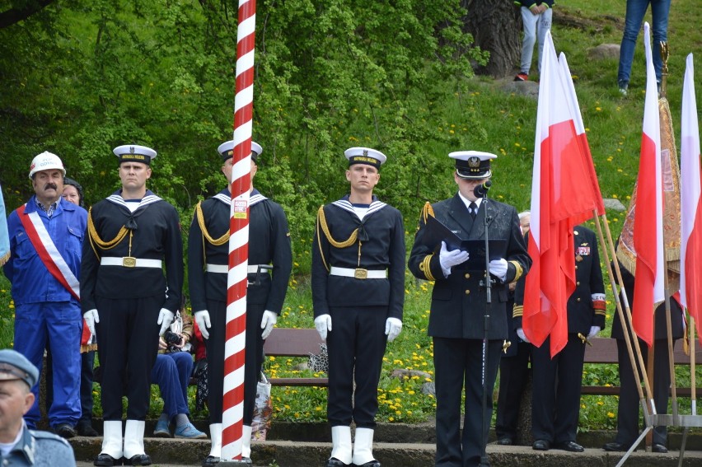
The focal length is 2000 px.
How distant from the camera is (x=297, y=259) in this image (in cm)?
2592

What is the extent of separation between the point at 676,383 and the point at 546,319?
4.70 metres

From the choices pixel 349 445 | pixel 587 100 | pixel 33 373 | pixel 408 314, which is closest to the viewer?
pixel 33 373

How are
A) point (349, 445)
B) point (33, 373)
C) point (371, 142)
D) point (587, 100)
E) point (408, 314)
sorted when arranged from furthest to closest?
point (587, 100), point (371, 142), point (408, 314), point (349, 445), point (33, 373)

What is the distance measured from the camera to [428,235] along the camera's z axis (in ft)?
45.1

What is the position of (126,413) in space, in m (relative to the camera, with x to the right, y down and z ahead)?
(-1.73, 1.38, 15.38)

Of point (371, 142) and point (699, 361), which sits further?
point (371, 142)

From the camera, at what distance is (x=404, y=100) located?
2419 centimetres

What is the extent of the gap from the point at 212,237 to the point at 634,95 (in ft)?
76.0

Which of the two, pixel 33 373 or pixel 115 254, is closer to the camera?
pixel 33 373

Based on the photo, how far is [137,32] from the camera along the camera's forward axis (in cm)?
3393

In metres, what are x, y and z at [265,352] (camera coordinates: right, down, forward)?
(-0.74, 1.03, 17.30)

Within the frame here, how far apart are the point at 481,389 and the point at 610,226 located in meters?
14.4

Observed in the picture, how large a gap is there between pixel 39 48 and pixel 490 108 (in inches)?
459

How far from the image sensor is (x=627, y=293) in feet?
53.1

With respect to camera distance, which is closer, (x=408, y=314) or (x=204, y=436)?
(x=204, y=436)

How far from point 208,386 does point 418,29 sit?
34.2 ft

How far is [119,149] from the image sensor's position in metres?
14.7

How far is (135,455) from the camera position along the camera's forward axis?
14003 mm

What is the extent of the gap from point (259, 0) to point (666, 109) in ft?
27.6

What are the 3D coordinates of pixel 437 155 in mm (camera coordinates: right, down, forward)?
(1360, -1225, 31286)

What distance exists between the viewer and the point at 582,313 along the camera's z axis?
16037mm

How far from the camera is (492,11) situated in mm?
37932
